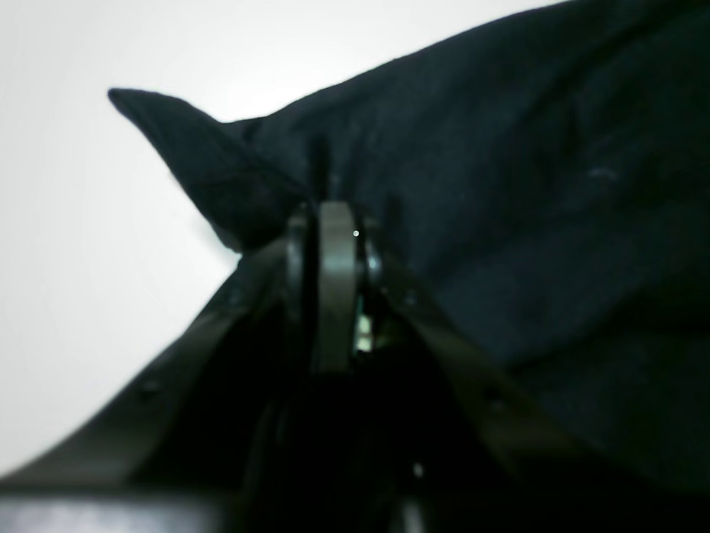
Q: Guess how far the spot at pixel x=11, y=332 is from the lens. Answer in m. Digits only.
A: 0.205
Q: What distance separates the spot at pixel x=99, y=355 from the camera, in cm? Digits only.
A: 20.2
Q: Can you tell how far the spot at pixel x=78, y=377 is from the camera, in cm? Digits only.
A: 20.1
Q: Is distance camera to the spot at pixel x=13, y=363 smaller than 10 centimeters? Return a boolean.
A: False
